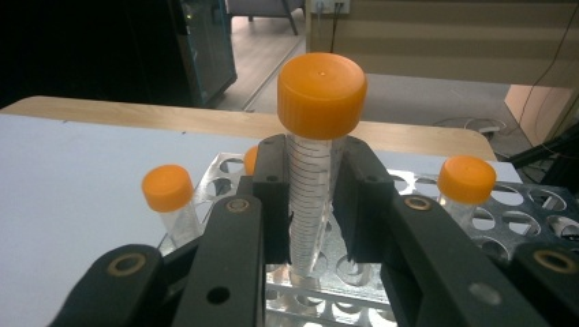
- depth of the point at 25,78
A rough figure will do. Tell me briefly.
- Close to 1.08 meters.
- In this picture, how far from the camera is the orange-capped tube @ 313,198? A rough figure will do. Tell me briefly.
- 0.08 meters.
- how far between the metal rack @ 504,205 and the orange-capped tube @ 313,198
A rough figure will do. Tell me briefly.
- roughly 0.16 meters
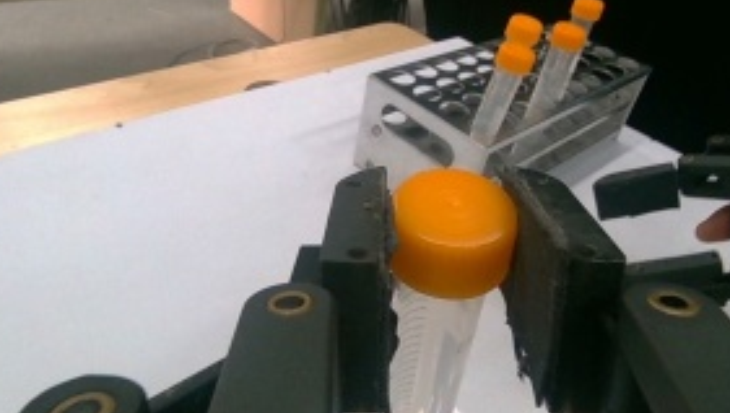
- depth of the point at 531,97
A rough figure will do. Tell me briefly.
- Close to 0.39 meters.
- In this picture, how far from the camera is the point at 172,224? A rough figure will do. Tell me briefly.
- 0.35 meters.
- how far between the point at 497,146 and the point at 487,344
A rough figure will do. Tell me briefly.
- roughly 0.12 meters
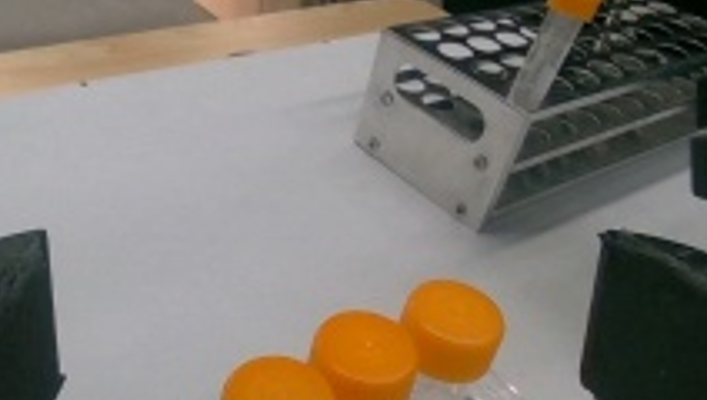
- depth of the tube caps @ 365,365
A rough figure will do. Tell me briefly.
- Close to 0.13 meters.
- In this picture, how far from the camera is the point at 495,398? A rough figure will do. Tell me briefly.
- 0.20 meters.
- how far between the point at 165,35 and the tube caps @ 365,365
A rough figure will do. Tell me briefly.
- roughly 0.50 meters
